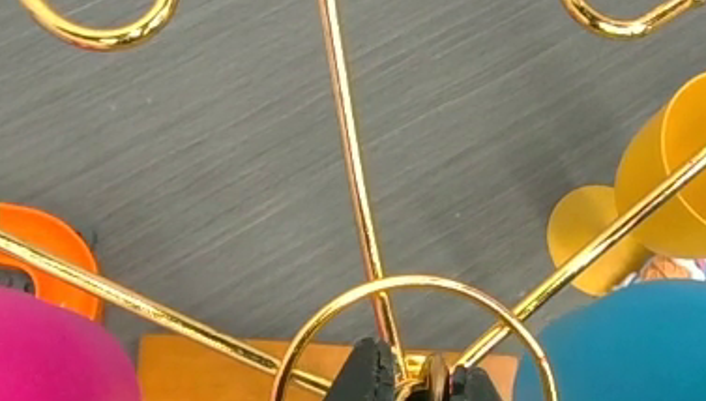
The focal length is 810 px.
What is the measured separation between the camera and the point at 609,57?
1.829 feet

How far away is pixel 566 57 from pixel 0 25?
35.7 cm

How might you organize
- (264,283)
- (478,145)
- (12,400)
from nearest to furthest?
(12,400)
(264,283)
(478,145)

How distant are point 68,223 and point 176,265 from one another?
0.214 ft

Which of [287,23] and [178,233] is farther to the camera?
[287,23]

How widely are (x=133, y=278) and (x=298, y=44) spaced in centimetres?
18.0

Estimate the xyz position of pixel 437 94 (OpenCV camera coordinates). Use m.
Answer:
(0.056, -0.068, 0.535)

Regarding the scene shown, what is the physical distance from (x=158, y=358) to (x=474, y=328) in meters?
0.18

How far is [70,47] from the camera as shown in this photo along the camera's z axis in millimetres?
521

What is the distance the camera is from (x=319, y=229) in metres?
0.50

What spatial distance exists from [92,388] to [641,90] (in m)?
0.44

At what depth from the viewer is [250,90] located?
1.717 ft

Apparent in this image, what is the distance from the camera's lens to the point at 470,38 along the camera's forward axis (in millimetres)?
551

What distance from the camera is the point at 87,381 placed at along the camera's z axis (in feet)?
0.77

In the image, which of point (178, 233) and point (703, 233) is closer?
point (703, 233)

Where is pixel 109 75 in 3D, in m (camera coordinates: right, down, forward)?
(-0.145, -0.074, 0.517)

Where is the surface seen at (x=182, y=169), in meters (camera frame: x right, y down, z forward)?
(-0.100, -0.017, 0.503)

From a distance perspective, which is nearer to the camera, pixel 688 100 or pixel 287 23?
pixel 688 100

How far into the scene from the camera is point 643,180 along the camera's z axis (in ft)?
1.25

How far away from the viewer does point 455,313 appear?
0.49m

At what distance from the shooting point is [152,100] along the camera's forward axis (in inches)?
20.27

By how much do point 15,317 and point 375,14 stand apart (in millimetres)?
380

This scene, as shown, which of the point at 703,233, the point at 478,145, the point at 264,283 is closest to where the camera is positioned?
the point at 703,233
